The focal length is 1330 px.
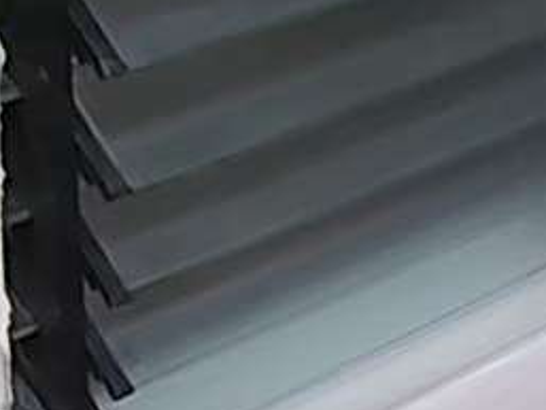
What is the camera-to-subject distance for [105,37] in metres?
0.816

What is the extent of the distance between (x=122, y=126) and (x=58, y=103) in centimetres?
18.0

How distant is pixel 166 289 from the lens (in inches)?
43.75

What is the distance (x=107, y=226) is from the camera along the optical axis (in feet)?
3.268

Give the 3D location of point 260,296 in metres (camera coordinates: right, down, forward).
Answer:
(-0.011, 0.080, 1.161)

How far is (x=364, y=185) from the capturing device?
109.0 cm

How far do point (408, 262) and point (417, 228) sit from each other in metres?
0.057

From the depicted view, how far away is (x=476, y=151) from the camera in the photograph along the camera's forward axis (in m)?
1.135

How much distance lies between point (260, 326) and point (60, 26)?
38.7 cm

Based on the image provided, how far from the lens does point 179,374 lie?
1.080 m

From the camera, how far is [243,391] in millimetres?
1110

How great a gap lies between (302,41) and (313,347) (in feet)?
0.963

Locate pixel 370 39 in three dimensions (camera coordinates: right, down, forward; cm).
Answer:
(7.3, -12.3, 100.0)

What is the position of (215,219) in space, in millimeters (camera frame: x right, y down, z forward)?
(-44, 12, 1031)

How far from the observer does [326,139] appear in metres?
1.031

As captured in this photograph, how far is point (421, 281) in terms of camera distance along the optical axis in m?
1.149
